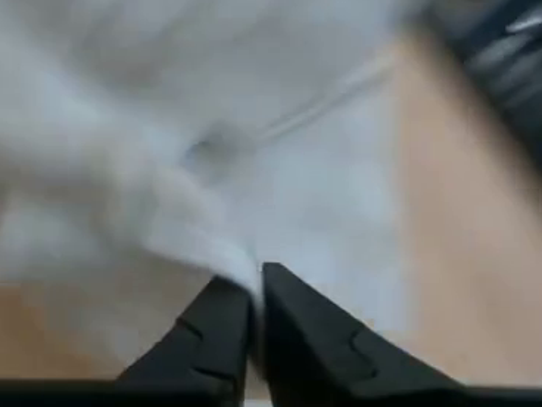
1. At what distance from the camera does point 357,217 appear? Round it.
approx. 30cm
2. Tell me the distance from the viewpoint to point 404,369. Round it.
approx. 6cm
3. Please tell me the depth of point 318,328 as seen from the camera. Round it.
approx. 7cm
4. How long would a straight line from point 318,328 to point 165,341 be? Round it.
approx. 2cm
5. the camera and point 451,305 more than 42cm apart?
no
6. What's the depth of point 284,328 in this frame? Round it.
approx. 8cm
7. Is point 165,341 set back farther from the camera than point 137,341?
no
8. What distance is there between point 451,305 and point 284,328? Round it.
approx. 25cm
